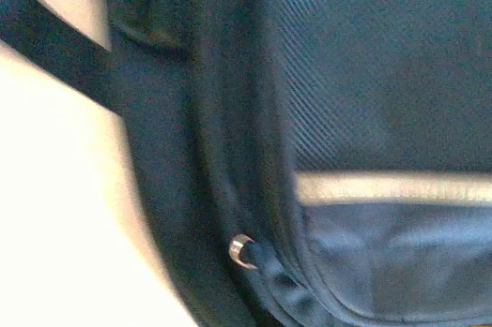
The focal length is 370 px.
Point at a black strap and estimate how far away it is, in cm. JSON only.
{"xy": [29, 26], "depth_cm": 15.8}
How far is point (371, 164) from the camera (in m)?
0.143
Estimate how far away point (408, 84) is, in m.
0.150
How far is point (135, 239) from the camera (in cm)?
18.3
